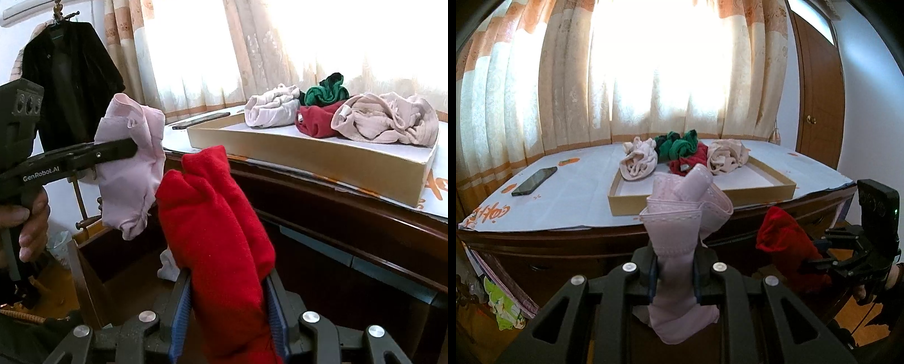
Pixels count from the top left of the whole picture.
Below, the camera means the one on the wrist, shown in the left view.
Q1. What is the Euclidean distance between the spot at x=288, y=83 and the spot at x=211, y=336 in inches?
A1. 31.1 in

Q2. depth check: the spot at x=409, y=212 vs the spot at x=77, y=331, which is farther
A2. The spot at x=409, y=212

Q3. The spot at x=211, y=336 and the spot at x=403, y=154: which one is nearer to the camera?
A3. The spot at x=211, y=336

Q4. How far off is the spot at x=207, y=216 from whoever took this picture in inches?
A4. 4.3 in

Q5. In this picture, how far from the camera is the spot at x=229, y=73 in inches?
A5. 34.6 in

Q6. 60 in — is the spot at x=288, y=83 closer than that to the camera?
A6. Yep

